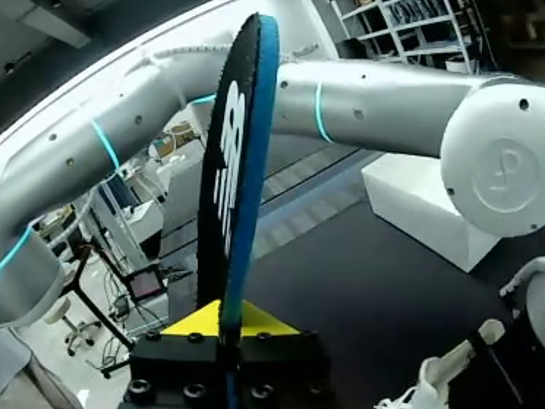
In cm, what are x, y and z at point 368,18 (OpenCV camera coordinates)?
(165.6, -295.2, 416.7)

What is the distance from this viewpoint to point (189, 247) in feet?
4.062

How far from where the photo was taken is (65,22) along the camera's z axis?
8.471 feet

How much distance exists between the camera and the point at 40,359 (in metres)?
2.111

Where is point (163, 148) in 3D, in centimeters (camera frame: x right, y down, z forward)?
(-159.1, -81.6, 426.3)

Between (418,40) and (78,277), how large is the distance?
4.735m

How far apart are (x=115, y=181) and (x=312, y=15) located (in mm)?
3964

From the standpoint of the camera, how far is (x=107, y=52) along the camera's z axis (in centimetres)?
374.8

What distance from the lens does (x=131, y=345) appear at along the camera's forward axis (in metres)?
1.675

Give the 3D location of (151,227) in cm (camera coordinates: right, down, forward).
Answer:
(-102.0, 20.7, 247.0)

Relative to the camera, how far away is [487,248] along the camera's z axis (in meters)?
0.527

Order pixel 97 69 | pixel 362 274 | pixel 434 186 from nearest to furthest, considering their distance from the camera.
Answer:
pixel 434 186 < pixel 362 274 < pixel 97 69

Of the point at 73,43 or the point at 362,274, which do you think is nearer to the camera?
the point at 362,274

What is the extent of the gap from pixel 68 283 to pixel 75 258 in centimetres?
35.5

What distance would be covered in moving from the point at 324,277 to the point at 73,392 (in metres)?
2.175

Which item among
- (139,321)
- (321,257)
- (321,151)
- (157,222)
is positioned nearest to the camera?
(321,257)

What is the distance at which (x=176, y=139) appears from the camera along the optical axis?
4.280 meters

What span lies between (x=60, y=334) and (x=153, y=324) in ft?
5.212

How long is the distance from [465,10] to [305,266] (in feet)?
10.062

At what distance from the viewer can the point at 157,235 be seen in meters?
2.493

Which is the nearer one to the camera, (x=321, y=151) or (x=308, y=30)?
(x=321, y=151)

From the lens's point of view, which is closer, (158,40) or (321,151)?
(321,151)

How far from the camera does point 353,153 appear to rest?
1.323 meters
